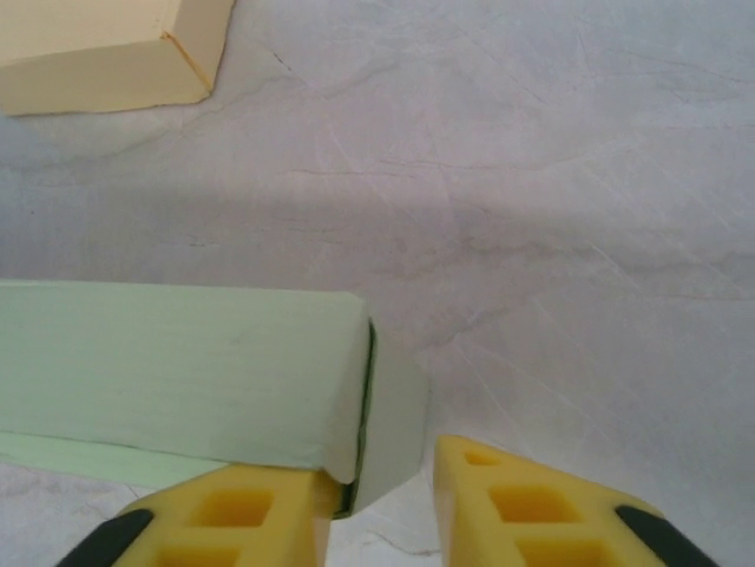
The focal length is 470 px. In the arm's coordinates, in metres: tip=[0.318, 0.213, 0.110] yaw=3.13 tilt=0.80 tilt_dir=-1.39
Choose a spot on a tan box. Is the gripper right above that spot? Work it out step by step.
Tan box: at (74, 56)
Going straight down, the gripper lands at: (421, 450)
Offset right in the picture: about -0.170 m
Offset up in the picture: about 0.195 m
Picture right, in the arm's axes = (cos(yaw), sin(yaw)) = (cos(3.13), sin(3.13)) = (-1.000, 0.012)
Picture up, in the arm's axes = (-sin(yaw), cos(yaw)) = (-0.012, -1.000)
Move = offset right * picture right + offset up * picture up = -0.170 * (-1.000, 0.012) + 0.195 * (-0.012, -1.000) = (0.168, -0.197) m
Target = tip + move = (0.318, 0.213) + (0.168, -0.197) = (0.486, 0.016) m
Distance to move = sqrt(0.168^2 + (-0.197)^2) = 0.259 m
Lined up (within 0.02 m)? 0.259 >= 0.02, so no
